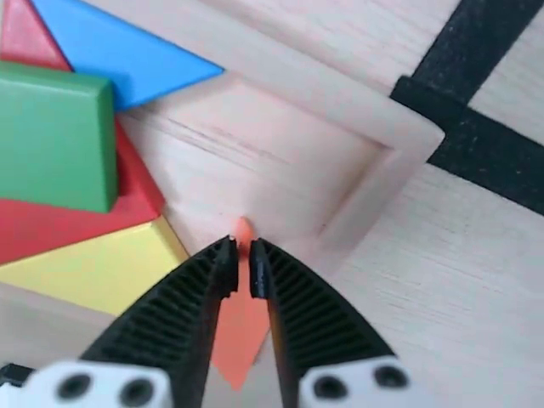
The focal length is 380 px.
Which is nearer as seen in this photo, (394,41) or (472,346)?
(394,41)

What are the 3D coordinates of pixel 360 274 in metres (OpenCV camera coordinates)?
(0.034, 0.028, 0.142)

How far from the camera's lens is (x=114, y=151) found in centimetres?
10.2

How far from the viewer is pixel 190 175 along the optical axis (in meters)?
0.12

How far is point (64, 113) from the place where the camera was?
0.297ft

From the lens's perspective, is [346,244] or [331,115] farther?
[346,244]

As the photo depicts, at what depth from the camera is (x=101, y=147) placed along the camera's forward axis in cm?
9.6

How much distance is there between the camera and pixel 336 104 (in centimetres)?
10.2

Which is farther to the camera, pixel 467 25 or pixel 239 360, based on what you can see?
pixel 239 360

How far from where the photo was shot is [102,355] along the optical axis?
0.270 feet

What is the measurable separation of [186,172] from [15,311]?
0.323 feet

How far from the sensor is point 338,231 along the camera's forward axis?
13.1 centimetres

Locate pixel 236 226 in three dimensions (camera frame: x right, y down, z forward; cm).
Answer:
(-1.0, 0.9, 12.9)

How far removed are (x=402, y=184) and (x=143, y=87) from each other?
0.258 feet

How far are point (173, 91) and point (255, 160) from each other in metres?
0.03

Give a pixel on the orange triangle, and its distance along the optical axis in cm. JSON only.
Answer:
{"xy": [242, 331], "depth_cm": 15.3}

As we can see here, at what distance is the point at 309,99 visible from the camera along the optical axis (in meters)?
0.10

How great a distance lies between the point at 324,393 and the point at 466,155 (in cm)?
8.0
